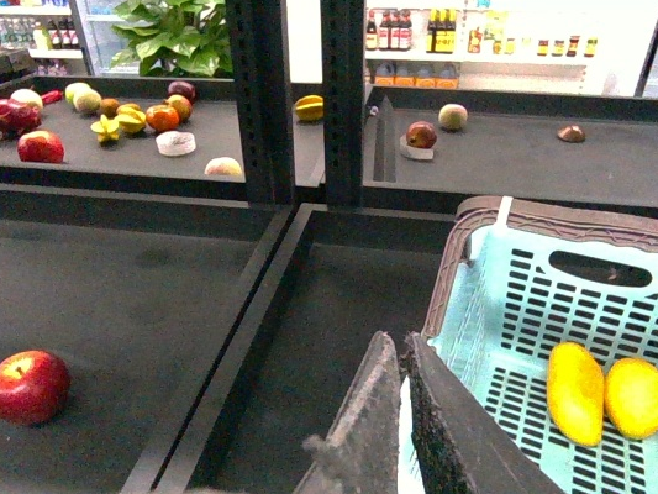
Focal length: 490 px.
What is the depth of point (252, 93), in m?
0.806
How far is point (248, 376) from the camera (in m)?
0.607
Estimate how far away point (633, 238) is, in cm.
37.7
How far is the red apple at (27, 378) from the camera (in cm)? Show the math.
Real span ~ 8.5 cm
Edge pixels: (27, 351), (27, 425)
Span in the image = 425 - 351 = 74 px
Depth = focal length * real span / span in the image = 490 * 8.5 / 74 = 56.3 cm
